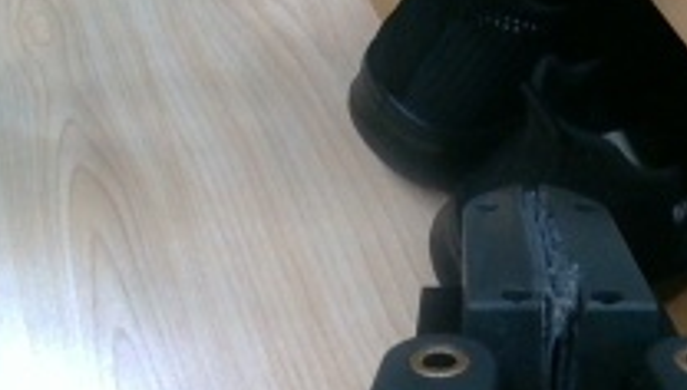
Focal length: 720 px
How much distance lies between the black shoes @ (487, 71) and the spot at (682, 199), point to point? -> About 90 mm.
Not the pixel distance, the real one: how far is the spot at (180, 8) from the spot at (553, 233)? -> About 355 mm.
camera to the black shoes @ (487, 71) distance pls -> About 282 mm.
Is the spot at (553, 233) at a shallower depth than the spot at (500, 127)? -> Yes.
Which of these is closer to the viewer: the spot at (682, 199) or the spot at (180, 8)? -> The spot at (682, 199).
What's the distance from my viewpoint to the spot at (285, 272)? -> About 333 mm.
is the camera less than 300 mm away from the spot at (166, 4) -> No.
